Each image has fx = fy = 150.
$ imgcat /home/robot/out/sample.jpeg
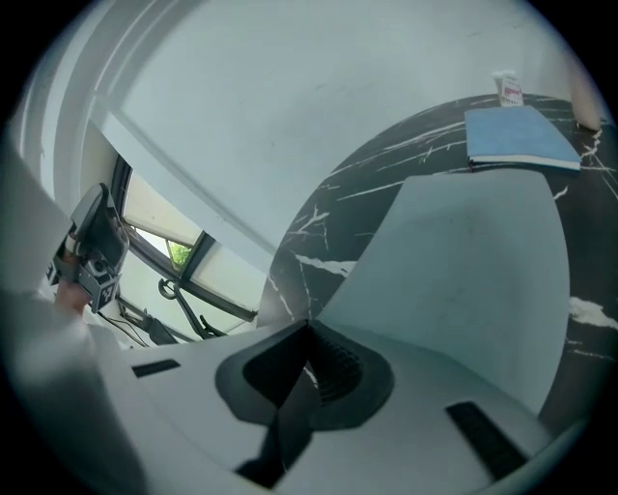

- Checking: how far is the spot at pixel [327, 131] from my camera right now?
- around 400 mm
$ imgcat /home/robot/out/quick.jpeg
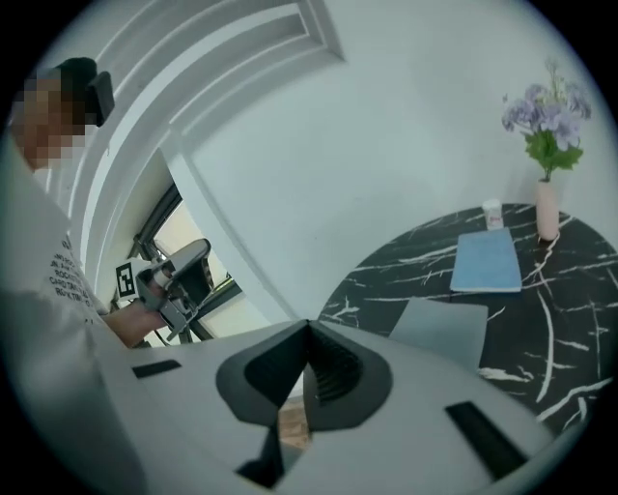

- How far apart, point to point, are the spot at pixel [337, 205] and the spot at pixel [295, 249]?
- around 259 mm
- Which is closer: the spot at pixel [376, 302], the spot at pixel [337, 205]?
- the spot at pixel [376, 302]
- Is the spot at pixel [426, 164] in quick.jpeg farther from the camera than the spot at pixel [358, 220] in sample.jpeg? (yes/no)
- yes
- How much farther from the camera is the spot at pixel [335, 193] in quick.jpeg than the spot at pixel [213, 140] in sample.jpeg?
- 217 mm
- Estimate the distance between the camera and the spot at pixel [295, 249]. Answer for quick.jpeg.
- around 635 mm
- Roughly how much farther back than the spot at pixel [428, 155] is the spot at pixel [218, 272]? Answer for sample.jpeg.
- around 925 mm
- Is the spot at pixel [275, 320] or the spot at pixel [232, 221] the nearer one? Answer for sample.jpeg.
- the spot at pixel [275, 320]
